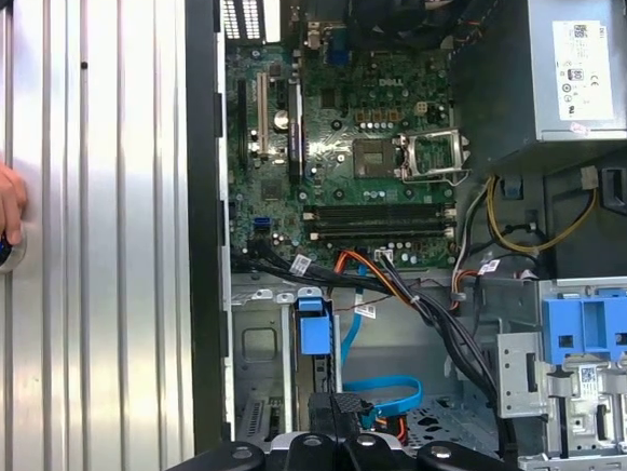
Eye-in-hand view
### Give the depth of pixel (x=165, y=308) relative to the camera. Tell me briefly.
From where the picture was taken, pixel (x=165, y=308) is about 45.1 centimeters away.

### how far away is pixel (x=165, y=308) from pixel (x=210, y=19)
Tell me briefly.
The distance of pixel (x=210, y=19) from pixel (x=165, y=308) is about 28.7 centimeters.

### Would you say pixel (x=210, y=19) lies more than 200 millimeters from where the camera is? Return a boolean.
true

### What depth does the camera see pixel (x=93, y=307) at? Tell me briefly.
Looking through the camera, pixel (x=93, y=307) is about 44.6 centimeters away.

